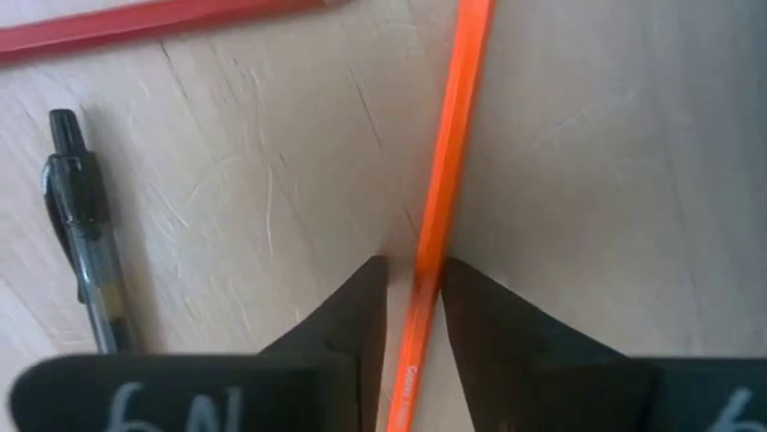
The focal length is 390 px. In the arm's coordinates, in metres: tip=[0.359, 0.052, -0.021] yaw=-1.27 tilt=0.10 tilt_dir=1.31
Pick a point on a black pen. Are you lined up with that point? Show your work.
Black pen: pixel (84, 240)
Spot straight below the gripper: (418, 279)
Error right in the picture ~ -0.088 m
Error up in the picture ~ 0.014 m
Picture right, in the arm's axes = (cos(yaw), sin(yaw)) = (cos(-1.27), sin(-1.27)) = (0.296, -0.955)
Picture up, in the arm's axes = (-sin(yaw), cos(yaw)) = (0.955, 0.296)
Move = error right * picture right + error up * picture up = -0.088 * (0.296, -0.955) + 0.014 * (0.955, 0.296) = (-0.013, 0.088) m
New position = tip + move = (0.359, 0.052) + (-0.013, 0.088) = (0.346, 0.140) m
Length of the move = sqrt((-0.013)**2 + 0.088**2) = 0.089 m
Lined up (within 0.02 m)? 0.089 >= 0.02, so no
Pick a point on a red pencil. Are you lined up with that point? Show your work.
Red pencil: pixel (156, 22)
Spot straight below the gripper: (418, 279)
Error right in the picture ~ -0.061 m
Error up in the picture ~ 0.065 m
Picture right, in the arm's axes = (cos(yaw), sin(yaw)) = (cos(-1.27), sin(-1.27)) = (0.296, -0.955)
Picture up, in the arm's axes = (-sin(yaw), cos(yaw)) = (0.955, 0.296)
Move = error right * picture right + error up * picture up = -0.061 * (0.296, -0.955) + 0.065 * (0.955, 0.296) = (0.044, 0.077) m
New position = tip + move = (0.359, 0.052) + (0.044, 0.077) = (0.403, 0.129) m
Length of the move = sqrt(0.044**2 + 0.077**2) = 0.089 m
Lined up (within 0.02 m)? 0.089 >= 0.02, so no
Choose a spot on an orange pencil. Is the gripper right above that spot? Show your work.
Orange pencil: pixel (461, 108)
Spot straight below the gripper: (418, 279)
Error right in the picture ~ 0.008 m
Error up in the picture ~ 0.047 m
Picture right, in the arm's axes = (cos(yaw), sin(yaw)) = (cos(-1.27), sin(-1.27)) = (0.296, -0.955)
Picture up, in the arm's axes = (-sin(yaw), cos(yaw)) = (0.955, 0.296)
Move = error right * picture right + error up * picture up = 0.008 * (0.296, -0.955) + 0.047 * (0.955, 0.296) = (0.047, 0.006) m
New position = tip + move = (0.359, 0.052) + (0.047, 0.006) = (0.406, 0.058) m
Length of the move = sqrt(0.047**2 + 0.006**2) = 0.047 m
Lined up (within 0.02 m)? 0.047 >= 0.02, so no
